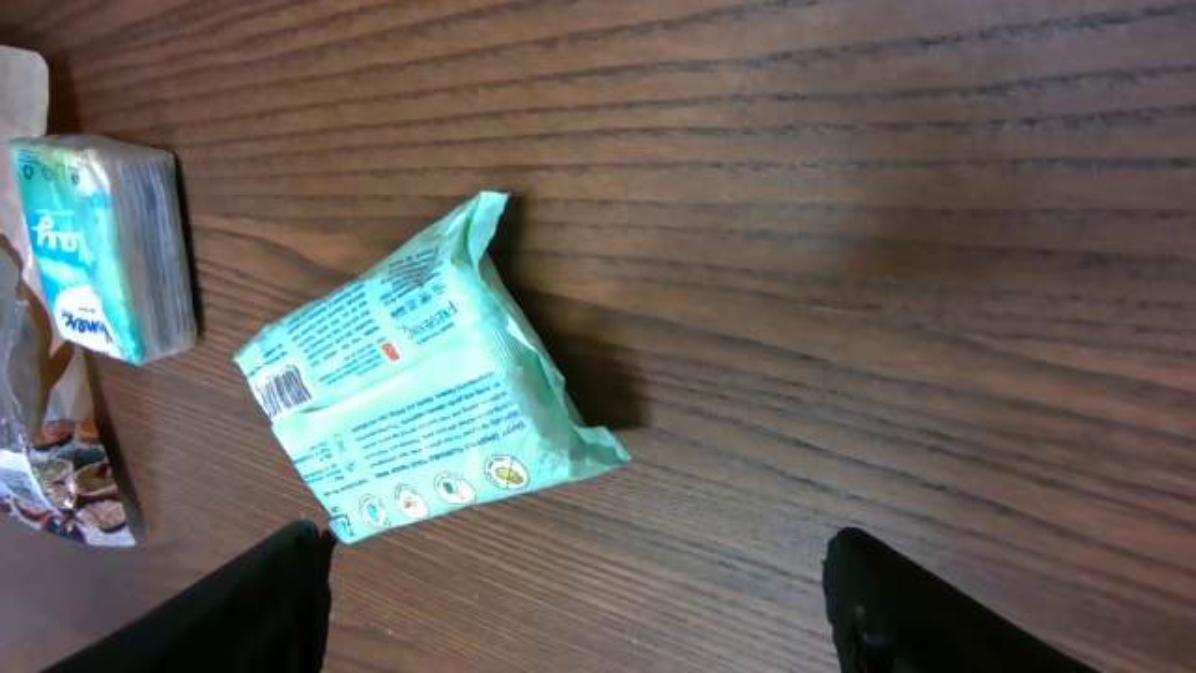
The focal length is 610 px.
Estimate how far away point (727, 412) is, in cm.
15.6
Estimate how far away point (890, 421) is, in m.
0.140
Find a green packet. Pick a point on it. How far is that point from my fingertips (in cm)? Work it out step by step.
Where the fingertips would meet: at (591, 555), depth ~ 9.5 cm
Green packet: at (404, 380), depth ~ 16.4 cm
Ahead = object depth - fingertip depth = 16.4 - 9.5 = 6.9 cm
Right of the fingertips ~ -5.1 cm
Down from the fingertips ~ -2.2 cm
Straight-line distance = sqrt(ahead**2 + right**2 + down**2) = sqrt(6.9**2 + (-5.1)**2 + (-2.2)**2) = 8.9 cm
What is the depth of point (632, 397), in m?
0.166
